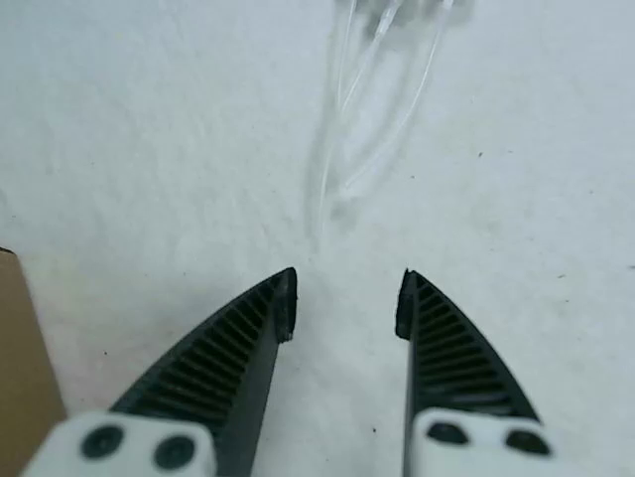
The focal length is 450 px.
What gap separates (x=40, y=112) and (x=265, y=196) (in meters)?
0.123

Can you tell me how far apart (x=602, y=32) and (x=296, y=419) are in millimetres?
217

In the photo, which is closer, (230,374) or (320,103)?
(230,374)

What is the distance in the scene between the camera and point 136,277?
19.1 cm

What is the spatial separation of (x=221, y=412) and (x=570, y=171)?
0.170 m

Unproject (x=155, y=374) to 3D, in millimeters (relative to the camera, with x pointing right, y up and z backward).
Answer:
(-36, -28, -93)

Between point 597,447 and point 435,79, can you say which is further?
point 435,79

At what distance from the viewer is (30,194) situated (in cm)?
20.7

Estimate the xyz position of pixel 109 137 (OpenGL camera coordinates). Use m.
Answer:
(-0.102, 0.048, -0.211)

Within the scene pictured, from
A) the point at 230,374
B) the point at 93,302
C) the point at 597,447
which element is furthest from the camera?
the point at 93,302

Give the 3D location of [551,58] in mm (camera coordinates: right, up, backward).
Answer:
(101, 82, -204)

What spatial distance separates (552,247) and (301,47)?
14.5 cm

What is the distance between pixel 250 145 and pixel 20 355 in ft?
0.405

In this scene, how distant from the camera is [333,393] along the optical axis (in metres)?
0.172

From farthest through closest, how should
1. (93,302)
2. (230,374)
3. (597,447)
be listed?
1. (93,302)
2. (597,447)
3. (230,374)

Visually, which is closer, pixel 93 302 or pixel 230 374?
pixel 230 374

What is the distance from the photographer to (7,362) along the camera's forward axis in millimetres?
160

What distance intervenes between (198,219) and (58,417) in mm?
94

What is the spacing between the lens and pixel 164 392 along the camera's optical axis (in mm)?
90

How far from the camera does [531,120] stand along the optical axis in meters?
0.196

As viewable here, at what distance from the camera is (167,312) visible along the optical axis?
0.186 metres

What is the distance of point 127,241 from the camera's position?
0.643ft

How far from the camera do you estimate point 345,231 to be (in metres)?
0.189
